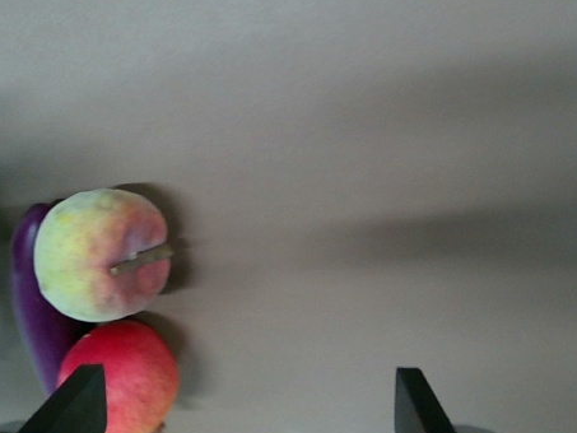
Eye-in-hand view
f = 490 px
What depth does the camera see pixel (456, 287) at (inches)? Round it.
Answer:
12 inches.
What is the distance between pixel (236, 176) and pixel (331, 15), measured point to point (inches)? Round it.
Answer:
4 inches.
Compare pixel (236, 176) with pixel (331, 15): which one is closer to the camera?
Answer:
Pixel (331, 15).
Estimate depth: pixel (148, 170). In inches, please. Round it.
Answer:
12 inches.
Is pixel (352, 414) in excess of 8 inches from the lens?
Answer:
Yes.
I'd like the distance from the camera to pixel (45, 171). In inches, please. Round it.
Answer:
13 inches.
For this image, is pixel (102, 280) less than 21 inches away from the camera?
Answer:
Yes.
